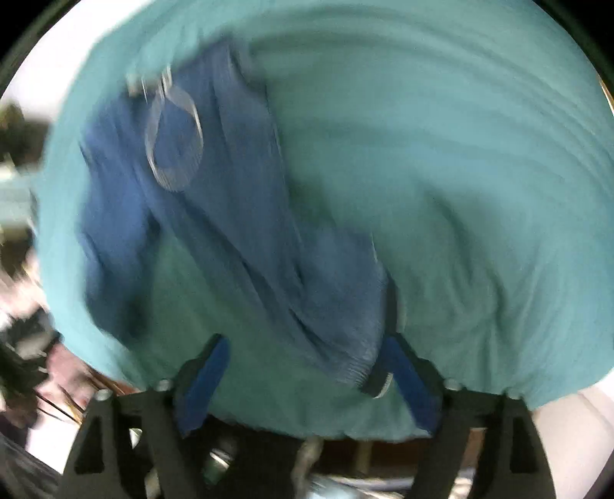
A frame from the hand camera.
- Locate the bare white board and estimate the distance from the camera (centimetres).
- This image doesn't seem to have a bare white board in it.
- I'm checking: pixel 420,275 further than 15 centimeters from the camera?
- yes
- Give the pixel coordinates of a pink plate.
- I can't spot any pink plate.
- What's the distance to pixel 395,183 from the camera position?
- Estimated at 20 centimeters.
- At which pixel can you see a teal sheet, and how far away, in centimetres?
- 460,191, 18 centimeters
